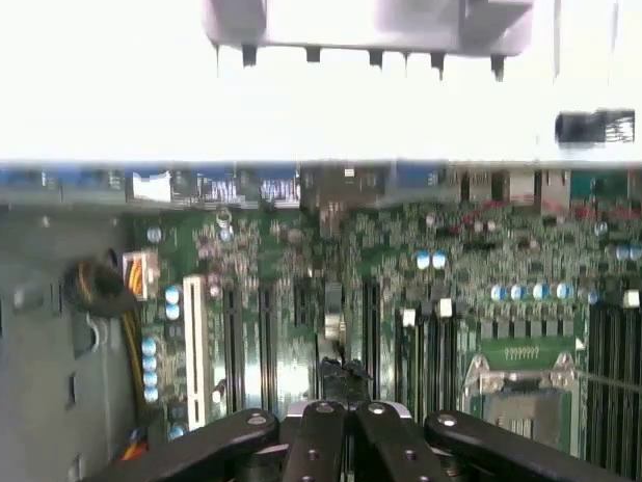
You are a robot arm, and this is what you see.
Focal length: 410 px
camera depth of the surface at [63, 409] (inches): 6.9
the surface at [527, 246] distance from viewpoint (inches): 9.7
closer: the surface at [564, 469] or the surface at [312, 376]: surface at [564, 469]
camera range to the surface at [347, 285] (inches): 9.6
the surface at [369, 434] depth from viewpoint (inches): 3.7
